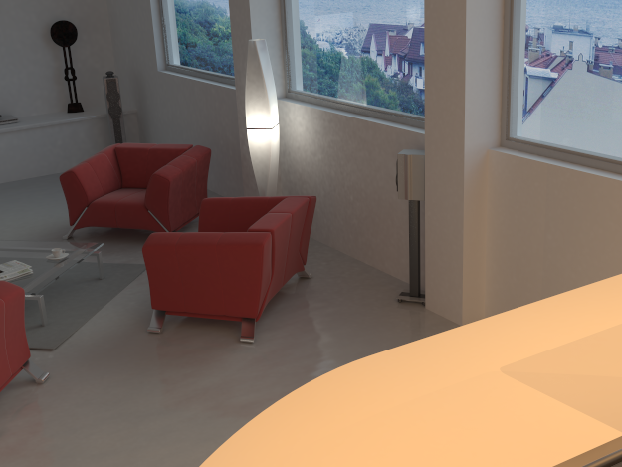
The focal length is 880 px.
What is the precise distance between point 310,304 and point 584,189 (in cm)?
226

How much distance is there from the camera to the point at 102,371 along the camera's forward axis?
18.5 ft

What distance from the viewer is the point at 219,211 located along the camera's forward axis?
6.85m

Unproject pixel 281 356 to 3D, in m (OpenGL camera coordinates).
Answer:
(-0.20, -0.81, -5.74)

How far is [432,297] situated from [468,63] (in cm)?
169

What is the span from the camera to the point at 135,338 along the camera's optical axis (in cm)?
613

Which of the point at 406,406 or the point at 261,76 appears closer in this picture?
the point at 406,406

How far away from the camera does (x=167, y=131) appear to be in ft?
34.4

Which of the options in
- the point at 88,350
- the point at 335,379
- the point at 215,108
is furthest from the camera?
the point at 215,108

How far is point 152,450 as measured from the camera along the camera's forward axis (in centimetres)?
472

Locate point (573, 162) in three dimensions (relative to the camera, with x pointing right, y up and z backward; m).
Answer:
(1.56, 0.42, -5.32)

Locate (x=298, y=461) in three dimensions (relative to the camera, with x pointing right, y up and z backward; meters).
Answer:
(-0.02, -0.40, -1.55)

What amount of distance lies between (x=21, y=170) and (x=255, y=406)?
21.8 feet

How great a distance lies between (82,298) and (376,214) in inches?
95.3

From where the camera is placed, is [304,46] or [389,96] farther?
[304,46]

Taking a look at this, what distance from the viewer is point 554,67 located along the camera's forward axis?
534 centimetres

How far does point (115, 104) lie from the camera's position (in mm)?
10747

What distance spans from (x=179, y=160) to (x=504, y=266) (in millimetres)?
3492

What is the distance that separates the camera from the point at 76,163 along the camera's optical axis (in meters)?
11.0

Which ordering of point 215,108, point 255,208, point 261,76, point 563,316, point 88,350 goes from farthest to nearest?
point 215,108
point 261,76
point 255,208
point 88,350
point 563,316

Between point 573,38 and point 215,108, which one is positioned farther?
point 215,108

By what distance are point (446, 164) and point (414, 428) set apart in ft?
14.6

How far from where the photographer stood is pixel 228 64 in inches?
356
